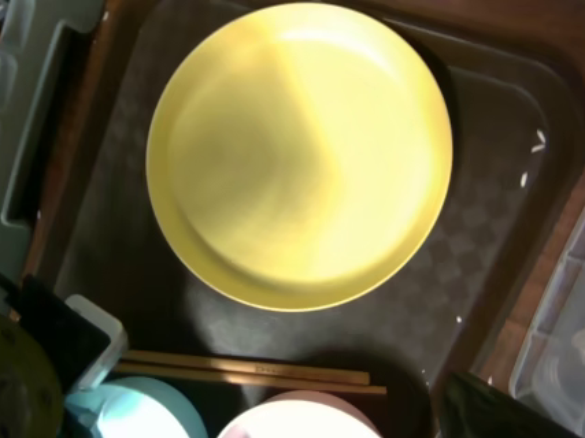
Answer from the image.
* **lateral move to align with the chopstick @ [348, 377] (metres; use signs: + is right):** 0.076
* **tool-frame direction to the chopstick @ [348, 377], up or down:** down
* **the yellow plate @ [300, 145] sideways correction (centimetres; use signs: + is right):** 4.5
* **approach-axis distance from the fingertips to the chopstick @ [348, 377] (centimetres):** 15.0
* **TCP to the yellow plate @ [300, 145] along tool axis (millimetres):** 213
